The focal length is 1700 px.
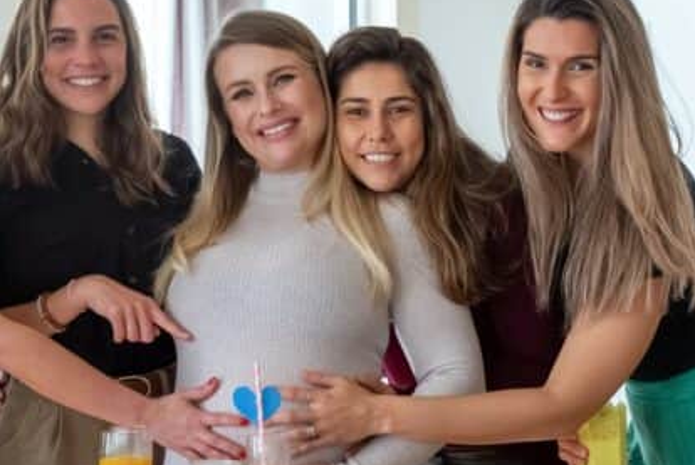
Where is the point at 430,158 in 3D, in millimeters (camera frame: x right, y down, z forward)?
(117, -104, 2424)

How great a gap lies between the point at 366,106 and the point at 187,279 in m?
0.35

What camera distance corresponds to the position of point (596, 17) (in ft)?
7.36

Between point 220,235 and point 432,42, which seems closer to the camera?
point 220,235

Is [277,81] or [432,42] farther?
[432,42]

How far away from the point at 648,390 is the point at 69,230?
925 mm

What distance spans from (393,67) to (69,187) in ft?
1.88

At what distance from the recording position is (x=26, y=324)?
2541 millimetres

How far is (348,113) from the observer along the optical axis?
2.42m

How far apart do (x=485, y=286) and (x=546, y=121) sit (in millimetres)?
243

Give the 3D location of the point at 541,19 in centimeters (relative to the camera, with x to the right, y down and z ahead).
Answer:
(26, -28, 229)

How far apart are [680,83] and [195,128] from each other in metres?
1.67

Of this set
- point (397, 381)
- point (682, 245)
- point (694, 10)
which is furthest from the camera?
point (694, 10)

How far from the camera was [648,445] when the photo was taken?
2289 millimetres

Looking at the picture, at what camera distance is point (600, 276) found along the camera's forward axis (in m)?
2.11

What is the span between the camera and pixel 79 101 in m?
2.64

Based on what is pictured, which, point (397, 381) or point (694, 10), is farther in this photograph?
point (694, 10)

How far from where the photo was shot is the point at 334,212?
233 centimetres

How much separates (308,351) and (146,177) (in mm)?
585

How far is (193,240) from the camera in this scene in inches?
93.1

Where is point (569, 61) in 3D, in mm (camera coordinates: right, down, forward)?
(290, -224, 2259)

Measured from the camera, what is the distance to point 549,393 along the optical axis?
214cm

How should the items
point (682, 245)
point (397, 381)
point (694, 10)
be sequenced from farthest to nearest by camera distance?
1. point (694, 10)
2. point (397, 381)
3. point (682, 245)
